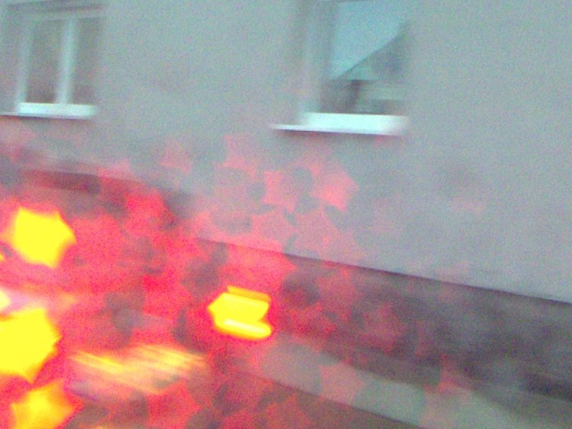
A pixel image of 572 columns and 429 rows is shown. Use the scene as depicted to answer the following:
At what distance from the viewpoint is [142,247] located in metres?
3.04

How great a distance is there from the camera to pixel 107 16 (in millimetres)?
8247

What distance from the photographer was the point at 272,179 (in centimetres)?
665

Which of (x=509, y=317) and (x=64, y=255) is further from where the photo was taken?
(x=509, y=317)

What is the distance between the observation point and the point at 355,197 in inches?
239

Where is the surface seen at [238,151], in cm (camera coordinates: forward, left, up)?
(694, 41, 55)

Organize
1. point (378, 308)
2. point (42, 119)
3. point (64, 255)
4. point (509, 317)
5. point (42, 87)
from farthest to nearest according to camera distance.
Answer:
point (42, 87)
point (42, 119)
point (378, 308)
point (509, 317)
point (64, 255)

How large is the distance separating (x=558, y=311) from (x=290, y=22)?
11.2ft

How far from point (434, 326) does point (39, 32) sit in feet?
23.7

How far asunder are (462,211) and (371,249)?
0.87 metres

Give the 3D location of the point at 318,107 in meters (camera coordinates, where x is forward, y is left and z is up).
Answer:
(6.69, -0.31, 0.93)

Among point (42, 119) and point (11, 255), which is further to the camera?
point (42, 119)

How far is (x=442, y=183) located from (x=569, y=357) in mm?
1749

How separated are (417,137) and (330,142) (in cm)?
87

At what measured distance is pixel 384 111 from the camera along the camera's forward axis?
619 cm

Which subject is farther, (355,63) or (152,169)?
(152,169)

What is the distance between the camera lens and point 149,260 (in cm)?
293

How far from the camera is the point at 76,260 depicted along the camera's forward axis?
3.05 meters

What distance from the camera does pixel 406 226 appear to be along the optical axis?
5770mm

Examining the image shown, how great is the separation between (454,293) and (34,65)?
22.4 ft

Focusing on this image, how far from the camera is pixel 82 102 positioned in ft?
29.2

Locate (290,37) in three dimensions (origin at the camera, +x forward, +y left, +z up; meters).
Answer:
(6.61, -0.05, 1.51)

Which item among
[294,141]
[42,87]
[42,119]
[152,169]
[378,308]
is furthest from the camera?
[42,87]
